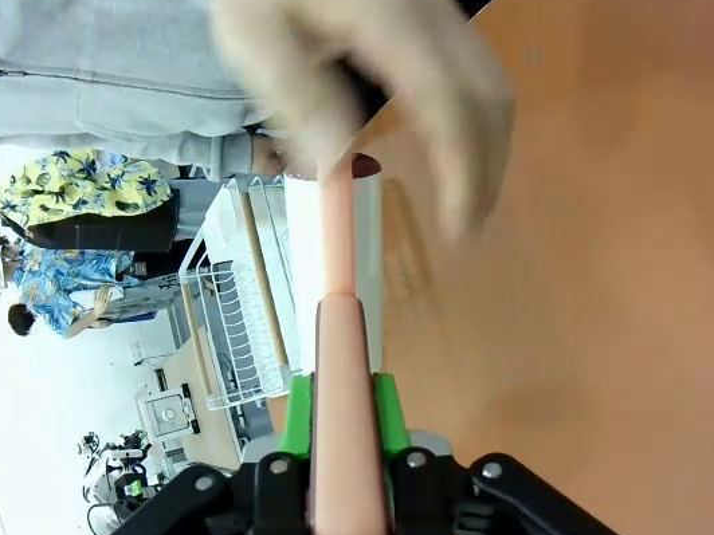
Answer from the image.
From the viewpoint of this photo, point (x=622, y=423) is 37.0 cm away.
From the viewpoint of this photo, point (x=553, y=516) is 9.0 cm away.
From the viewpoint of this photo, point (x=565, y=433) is 42.2 cm away.
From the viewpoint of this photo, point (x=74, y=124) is 55.1 cm away.
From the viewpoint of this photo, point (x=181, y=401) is 226.8 cm away.
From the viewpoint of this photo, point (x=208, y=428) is 203.8 cm away.
